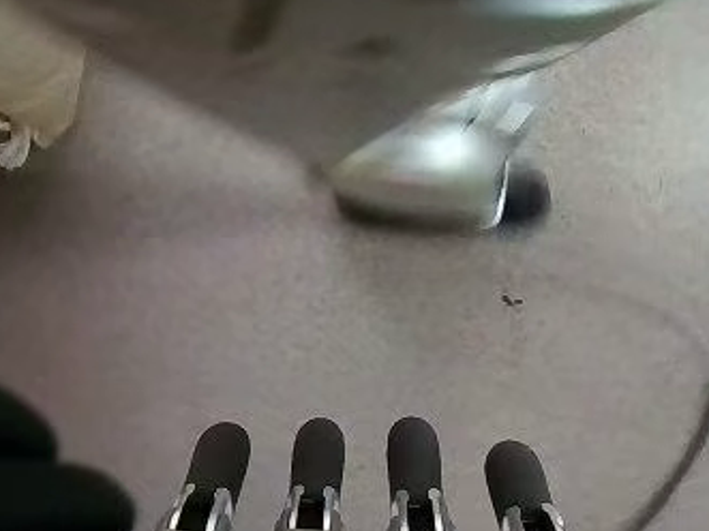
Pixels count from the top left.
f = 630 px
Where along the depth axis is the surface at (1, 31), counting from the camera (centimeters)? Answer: ~51.9 centimeters
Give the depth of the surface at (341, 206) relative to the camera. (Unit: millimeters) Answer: ~626 millimeters
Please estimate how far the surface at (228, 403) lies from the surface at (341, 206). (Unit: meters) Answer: ~0.249 meters
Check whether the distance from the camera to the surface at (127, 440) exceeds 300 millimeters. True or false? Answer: true
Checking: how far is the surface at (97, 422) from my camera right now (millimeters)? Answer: ~711 millimeters
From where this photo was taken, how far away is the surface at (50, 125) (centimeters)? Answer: ~65.5 centimeters
